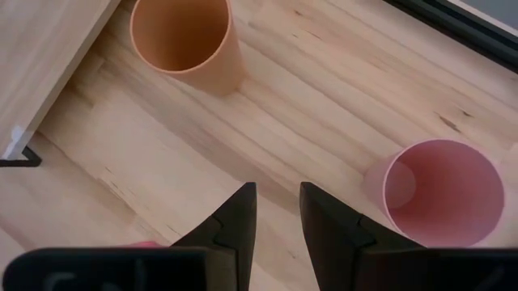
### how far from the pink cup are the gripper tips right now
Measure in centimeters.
about 21.2 centimeters

